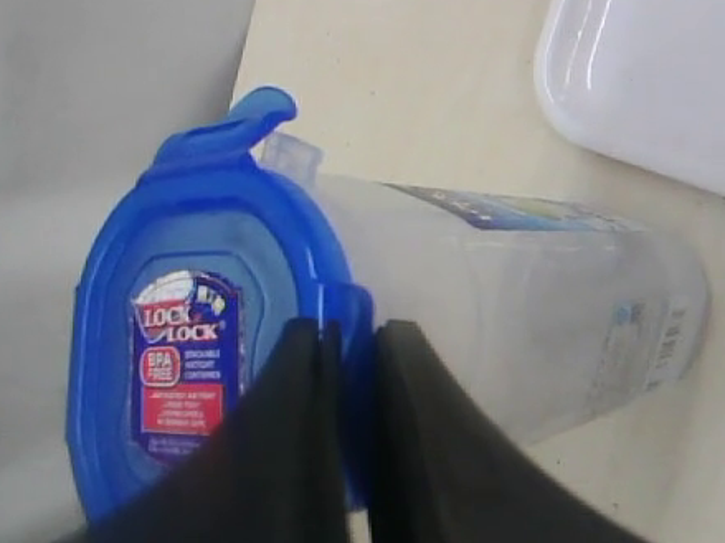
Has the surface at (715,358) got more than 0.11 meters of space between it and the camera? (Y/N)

Y

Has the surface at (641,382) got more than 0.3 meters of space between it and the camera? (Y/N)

N

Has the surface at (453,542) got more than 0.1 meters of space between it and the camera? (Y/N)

N

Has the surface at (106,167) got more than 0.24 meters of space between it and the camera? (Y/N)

Y

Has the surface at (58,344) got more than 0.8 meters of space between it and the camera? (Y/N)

N

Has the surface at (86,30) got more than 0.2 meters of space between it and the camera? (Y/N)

Y

